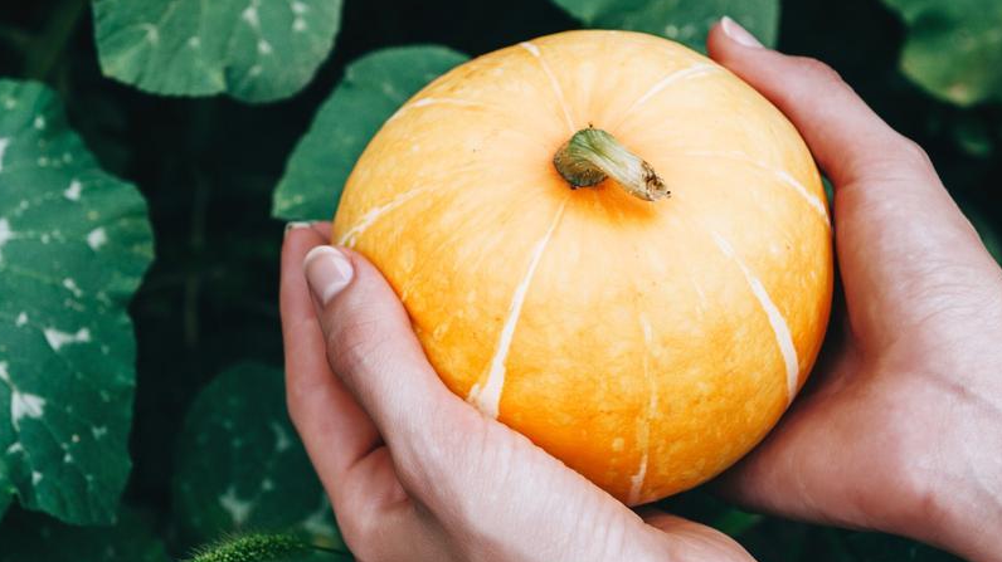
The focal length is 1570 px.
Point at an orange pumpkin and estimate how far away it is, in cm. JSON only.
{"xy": [603, 249], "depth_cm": 44.2}
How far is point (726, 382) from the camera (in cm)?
45.0
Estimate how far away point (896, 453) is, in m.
0.466
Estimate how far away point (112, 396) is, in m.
0.545
